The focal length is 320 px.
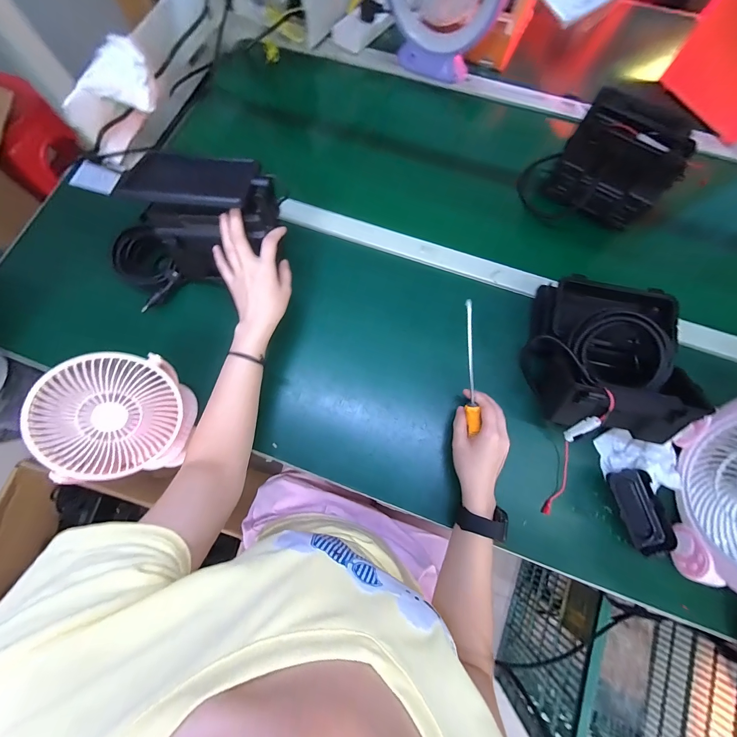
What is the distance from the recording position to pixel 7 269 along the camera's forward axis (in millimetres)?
584

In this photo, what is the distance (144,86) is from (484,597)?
97.9cm

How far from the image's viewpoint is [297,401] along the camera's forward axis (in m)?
0.510

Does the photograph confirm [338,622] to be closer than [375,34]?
Yes

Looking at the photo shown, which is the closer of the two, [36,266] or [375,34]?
[36,266]

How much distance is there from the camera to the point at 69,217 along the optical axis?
634 millimetres

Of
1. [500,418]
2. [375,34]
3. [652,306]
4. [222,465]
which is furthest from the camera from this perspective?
[375,34]

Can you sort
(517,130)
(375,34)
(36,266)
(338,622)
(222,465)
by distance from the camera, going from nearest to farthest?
(338,622), (222,465), (36,266), (375,34), (517,130)

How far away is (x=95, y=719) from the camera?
146mm

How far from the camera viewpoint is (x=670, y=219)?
1.079 meters

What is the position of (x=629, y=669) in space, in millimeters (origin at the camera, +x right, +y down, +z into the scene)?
(746, 860, 919)

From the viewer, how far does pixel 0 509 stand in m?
0.894

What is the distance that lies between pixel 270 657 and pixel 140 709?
0.198 ft

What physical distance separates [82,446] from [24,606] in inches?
9.54

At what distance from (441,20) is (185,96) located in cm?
58.3

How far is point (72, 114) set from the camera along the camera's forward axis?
21.27 inches

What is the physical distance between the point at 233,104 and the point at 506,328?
833 millimetres

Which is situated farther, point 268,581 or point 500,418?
point 500,418

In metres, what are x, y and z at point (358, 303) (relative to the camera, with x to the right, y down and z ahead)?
(-0.019, -0.117, 0.580)

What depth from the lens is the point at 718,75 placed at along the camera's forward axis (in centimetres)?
58.6

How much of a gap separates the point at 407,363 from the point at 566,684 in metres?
0.801

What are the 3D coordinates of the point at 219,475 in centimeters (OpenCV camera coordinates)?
(-17.4, 12.5, 37.7)

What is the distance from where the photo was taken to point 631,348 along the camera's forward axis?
1.552 ft
